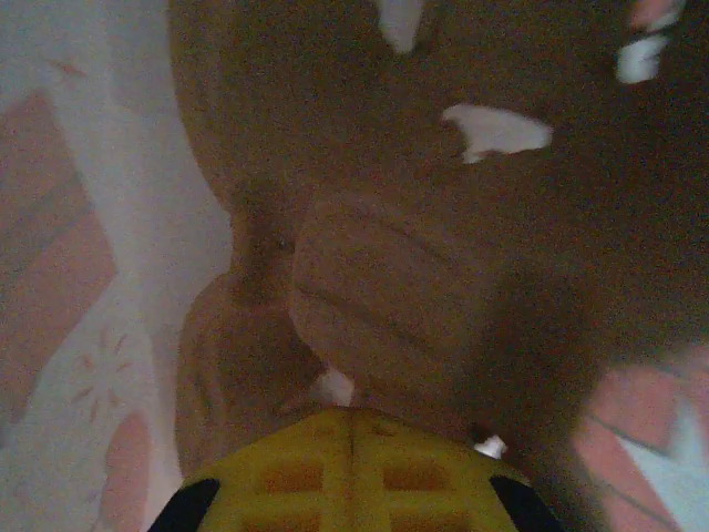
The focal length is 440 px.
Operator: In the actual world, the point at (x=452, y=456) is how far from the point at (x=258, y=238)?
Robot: 0.071 m.
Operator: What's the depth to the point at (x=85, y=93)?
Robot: 0.100 m.
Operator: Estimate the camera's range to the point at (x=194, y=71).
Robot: 0.101 m.
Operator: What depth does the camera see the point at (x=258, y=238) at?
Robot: 0.114 m.
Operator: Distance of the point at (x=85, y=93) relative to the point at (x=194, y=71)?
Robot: 0.025 m.
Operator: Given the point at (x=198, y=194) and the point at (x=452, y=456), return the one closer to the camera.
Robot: The point at (x=452, y=456).
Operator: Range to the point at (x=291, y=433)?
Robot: 0.077 m.
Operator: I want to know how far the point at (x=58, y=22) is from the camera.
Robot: 0.094 m.
